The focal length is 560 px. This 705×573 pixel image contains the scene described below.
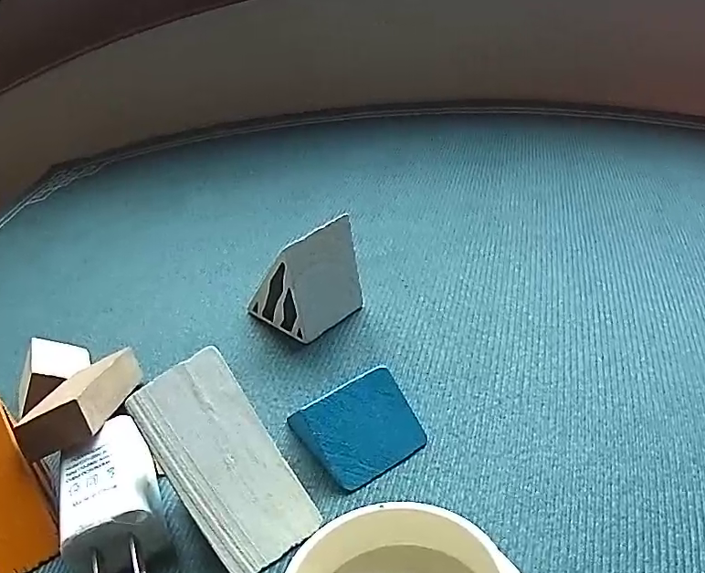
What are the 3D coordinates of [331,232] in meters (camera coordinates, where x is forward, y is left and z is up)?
(0.199, 0.007, 0.019)

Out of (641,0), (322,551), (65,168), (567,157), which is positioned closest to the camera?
(322,551)

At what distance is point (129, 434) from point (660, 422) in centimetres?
16.5

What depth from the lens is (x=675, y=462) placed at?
0.137 metres

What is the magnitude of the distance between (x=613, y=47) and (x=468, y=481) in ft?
1.350

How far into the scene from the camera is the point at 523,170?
0.323 metres

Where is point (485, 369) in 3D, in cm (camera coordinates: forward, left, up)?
(18.3, -4.4, -2.7)

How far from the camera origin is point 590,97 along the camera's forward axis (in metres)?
0.434

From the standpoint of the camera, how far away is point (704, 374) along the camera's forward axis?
16.5 centimetres

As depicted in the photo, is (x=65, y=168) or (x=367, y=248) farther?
(x=65, y=168)

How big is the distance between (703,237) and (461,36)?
0.282 meters

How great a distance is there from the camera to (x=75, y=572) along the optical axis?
142 millimetres

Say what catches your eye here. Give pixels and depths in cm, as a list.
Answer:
- striped grey triangle (310, 286): 20.3 cm
- blue tile (357, 429): 15.6 cm

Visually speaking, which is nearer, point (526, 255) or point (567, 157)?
point (526, 255)

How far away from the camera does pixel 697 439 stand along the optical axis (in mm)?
143

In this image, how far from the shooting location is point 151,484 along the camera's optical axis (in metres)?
0.149

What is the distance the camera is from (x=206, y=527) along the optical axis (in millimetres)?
134

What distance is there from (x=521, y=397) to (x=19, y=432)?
16.1 cm
